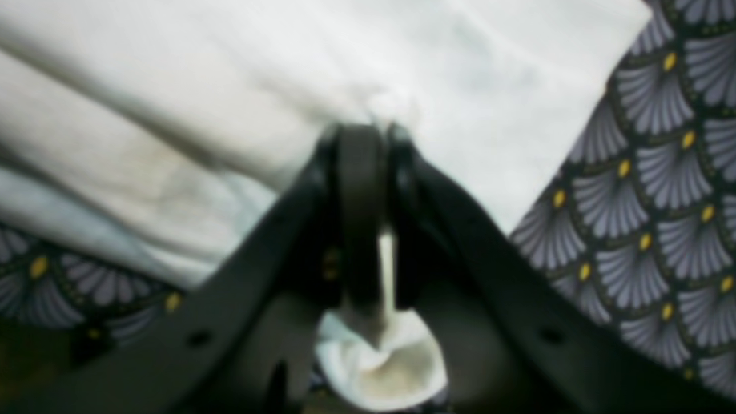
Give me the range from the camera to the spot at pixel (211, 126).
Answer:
Approx. 11.4 centimetres
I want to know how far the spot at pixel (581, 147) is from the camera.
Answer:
Approx. 15.1 centimetres
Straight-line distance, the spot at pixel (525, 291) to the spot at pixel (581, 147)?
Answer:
Approx. 10.4 centimetres
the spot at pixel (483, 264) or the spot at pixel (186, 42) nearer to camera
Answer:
The spot at pixel (483, 264)
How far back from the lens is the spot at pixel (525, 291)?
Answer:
Approx. 6.6 centimetres
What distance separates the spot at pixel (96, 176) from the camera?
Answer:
Approx. 11.3 centimetres
